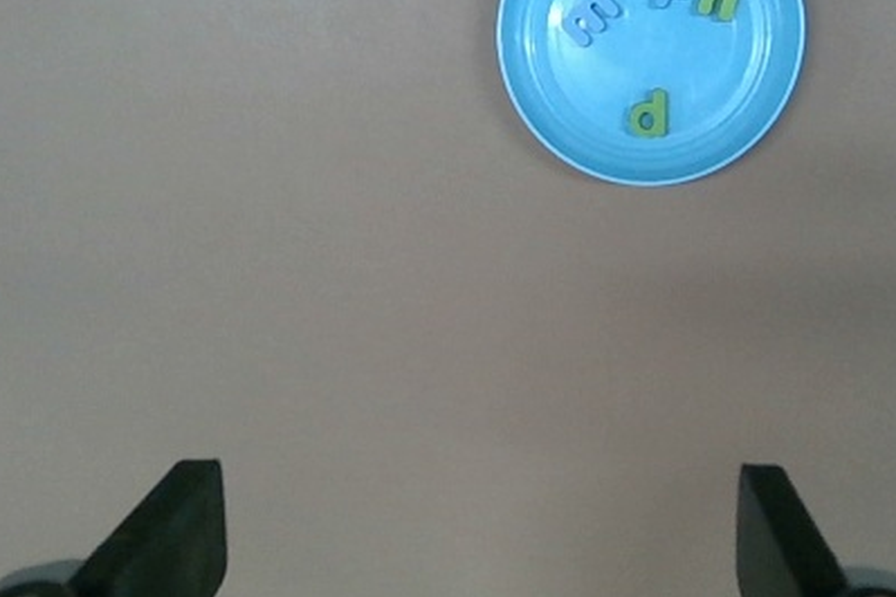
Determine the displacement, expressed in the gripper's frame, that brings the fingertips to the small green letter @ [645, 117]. right 84 mm, up 70 mm, forward 433 mm
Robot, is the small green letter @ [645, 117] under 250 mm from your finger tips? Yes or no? no
